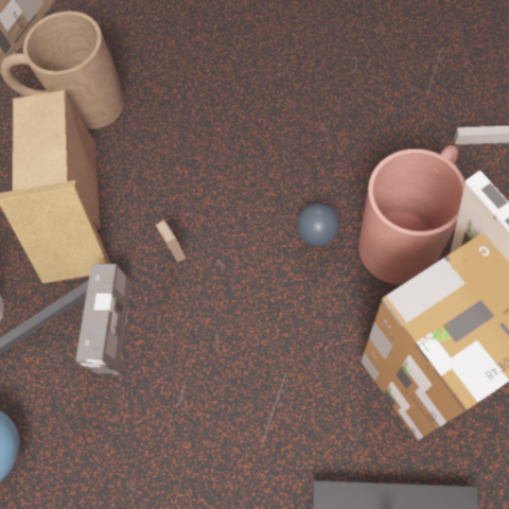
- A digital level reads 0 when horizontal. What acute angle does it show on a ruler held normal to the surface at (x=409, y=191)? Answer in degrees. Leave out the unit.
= 0
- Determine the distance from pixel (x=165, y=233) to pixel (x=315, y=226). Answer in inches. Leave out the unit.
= 5.2
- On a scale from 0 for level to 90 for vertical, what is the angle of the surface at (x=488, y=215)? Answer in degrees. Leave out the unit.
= 81
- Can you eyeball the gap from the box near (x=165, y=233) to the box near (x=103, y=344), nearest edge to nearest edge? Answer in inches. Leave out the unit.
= 1.8
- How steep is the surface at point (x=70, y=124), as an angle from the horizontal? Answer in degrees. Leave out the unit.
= 90
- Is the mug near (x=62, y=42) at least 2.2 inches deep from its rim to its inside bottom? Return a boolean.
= true
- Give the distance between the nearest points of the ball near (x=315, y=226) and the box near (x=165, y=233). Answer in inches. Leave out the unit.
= 4.3
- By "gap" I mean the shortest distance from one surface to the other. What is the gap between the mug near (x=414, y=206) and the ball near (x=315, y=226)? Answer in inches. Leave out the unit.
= 0.8
